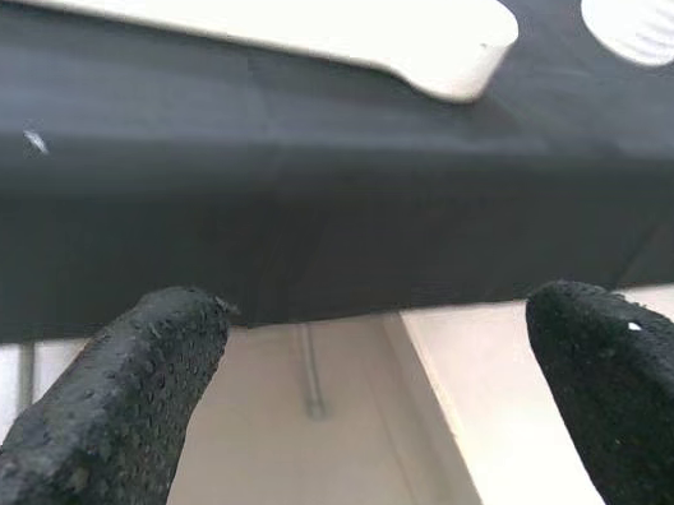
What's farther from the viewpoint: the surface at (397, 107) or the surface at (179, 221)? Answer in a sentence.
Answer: I'd go with the surface at (397, 107).
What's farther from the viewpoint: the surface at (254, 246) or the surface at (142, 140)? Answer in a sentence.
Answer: I'd go with the surface at (254, 246).
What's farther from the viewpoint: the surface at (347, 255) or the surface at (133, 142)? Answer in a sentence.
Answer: I'd go with the surface at (347, 255).
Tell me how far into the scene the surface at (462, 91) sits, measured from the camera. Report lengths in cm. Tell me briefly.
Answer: Depth: 25.7 cm.
